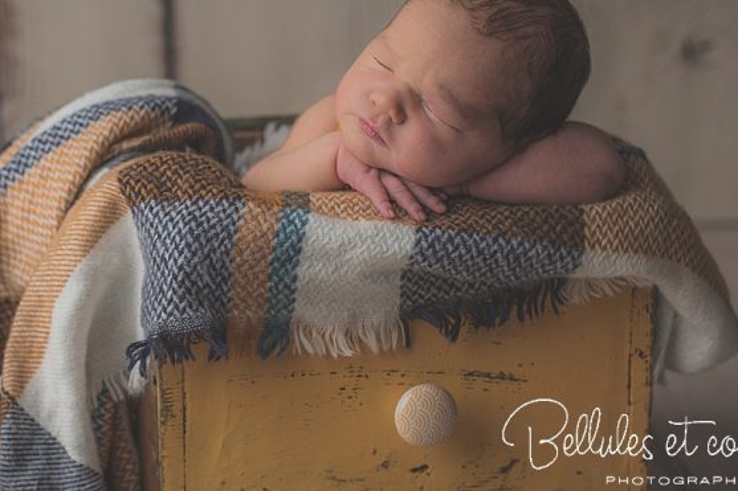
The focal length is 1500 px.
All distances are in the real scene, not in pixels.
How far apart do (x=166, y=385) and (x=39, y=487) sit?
0.16m

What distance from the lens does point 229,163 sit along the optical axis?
51.3 inches

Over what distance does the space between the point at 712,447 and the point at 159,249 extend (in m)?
0.66

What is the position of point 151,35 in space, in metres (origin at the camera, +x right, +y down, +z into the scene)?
(-0.30, -0.29, 2.09)

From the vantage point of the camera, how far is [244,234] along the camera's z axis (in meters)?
1.03

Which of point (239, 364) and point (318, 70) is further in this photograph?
point (318, 70)

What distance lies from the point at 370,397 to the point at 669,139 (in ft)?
3.92

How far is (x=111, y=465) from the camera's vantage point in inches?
46.2

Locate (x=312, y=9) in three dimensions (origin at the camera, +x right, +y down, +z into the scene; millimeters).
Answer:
(-80, -327, 2098)

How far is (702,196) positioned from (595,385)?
3.73 ft

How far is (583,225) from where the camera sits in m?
1.08

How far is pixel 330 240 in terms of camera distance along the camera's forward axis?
1.04 meters

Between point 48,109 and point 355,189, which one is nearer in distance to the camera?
point 355,189

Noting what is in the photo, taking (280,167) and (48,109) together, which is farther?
(48,109)

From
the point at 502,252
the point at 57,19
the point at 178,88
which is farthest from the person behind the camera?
the point at 57,19

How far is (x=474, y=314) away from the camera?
110cm

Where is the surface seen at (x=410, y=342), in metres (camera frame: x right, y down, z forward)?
(0.03, 0.07, 1.11)

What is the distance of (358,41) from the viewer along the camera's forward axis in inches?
83.0

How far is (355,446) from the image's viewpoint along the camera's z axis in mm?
1123

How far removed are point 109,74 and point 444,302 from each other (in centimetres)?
113

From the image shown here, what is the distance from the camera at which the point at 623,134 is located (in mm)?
2192

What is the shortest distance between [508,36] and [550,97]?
0.06m

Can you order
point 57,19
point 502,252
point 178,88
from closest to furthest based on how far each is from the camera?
point 502,252 < point 178,88 < point 57,19
